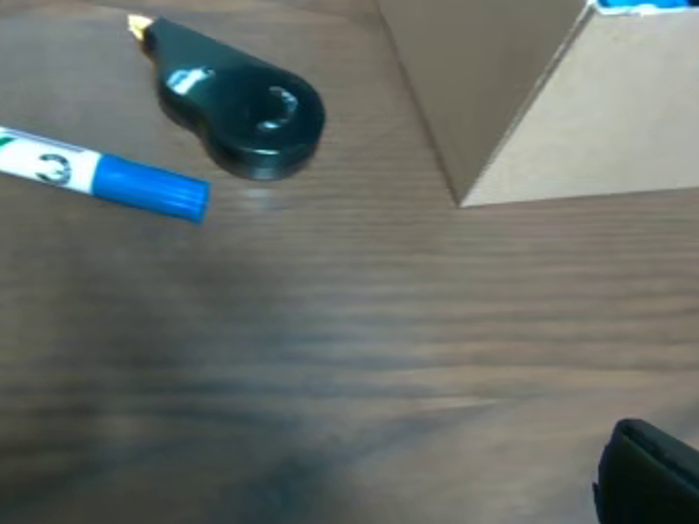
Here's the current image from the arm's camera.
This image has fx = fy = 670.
<question>Fingertips to the box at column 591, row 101, what's the distance? Give it in m. Round it. Use a full sentence.</question>
<answer>The gap from the gripper tips to the box is around 0.17 meters.</answer>
